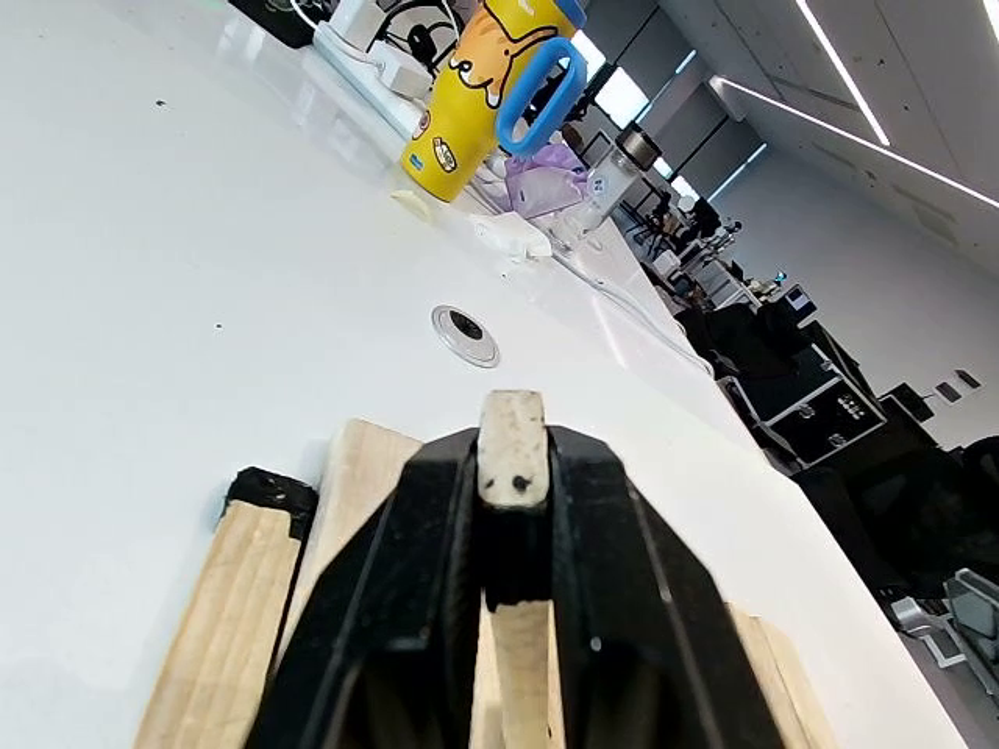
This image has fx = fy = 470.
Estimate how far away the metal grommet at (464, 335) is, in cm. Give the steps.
True span ≈ 5.8 cm
Edge pixels: (436, 308), (495, 366)
Span in the image = √((495 - 436)² + (366 - 308)²) = 83 px
Depth = focal length × true span / span in the image = 470 × 5.8 / 83 = 32.8 cm
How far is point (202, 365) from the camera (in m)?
0.18
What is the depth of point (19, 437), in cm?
12.7
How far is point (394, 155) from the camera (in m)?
0.50
